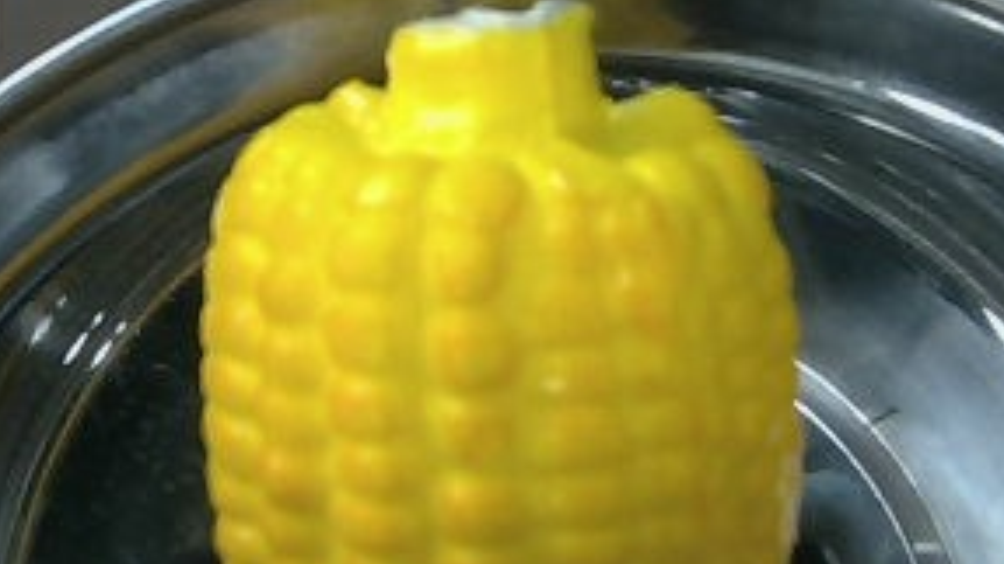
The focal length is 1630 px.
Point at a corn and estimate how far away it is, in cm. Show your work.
Pixel: (498, 327)
Edge pixels: (208, 446), (799, 446)
Size in the image = 799 - 208 = 591 px
True size ≈ 5.1 cm
Depth = focal length × true size / size in the image = 1630 × 5.1 / 591 = 14.1 cm
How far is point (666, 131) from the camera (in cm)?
14.3
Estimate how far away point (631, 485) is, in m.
0.129
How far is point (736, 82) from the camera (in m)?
0.212
